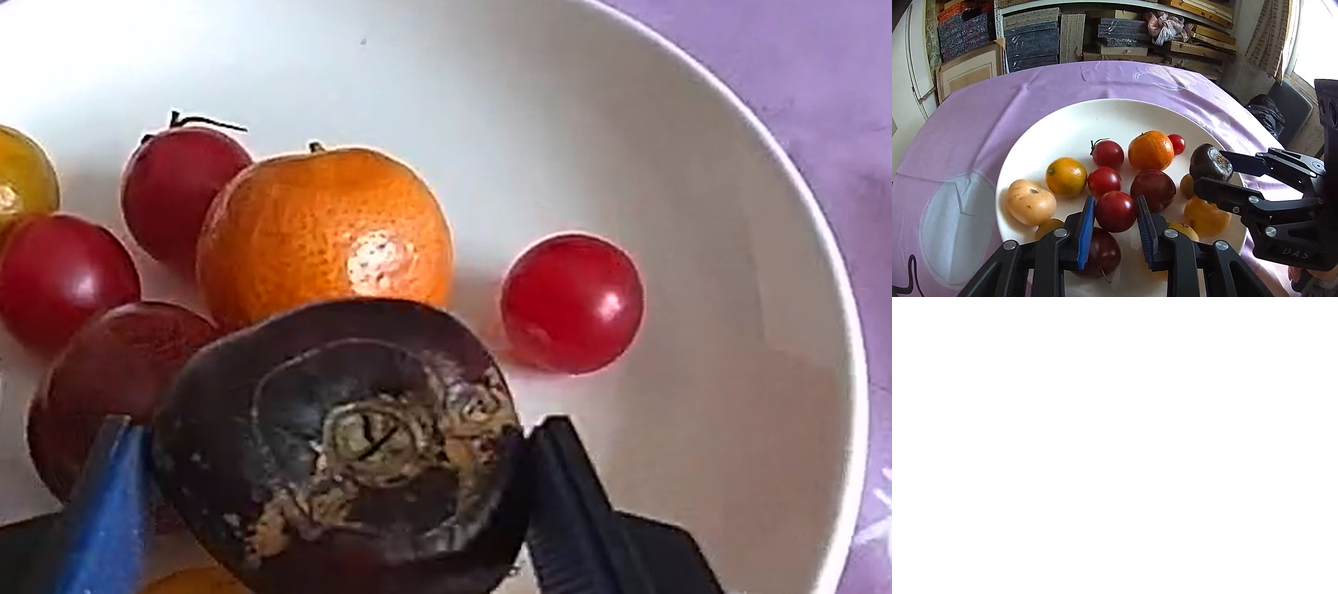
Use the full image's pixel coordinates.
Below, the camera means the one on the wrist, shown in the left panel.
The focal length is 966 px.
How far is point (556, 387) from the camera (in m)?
0.187
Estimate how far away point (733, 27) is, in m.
0.283
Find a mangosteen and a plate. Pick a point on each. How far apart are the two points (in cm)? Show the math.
Mangosteen: at (346, 463), depth ≈ 10.7 cm
Plate: at (659, 146), depth ≈ 21.0 cm
Gap in the image plane ≈ 8.4 cm
Depth gap = 21.0 - 10.7 = 10.3 cm
Distance = √(gap in the image plane² + depth gap²) = √(8.4² + 10.3²) = 13.3 cm
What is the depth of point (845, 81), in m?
0.259
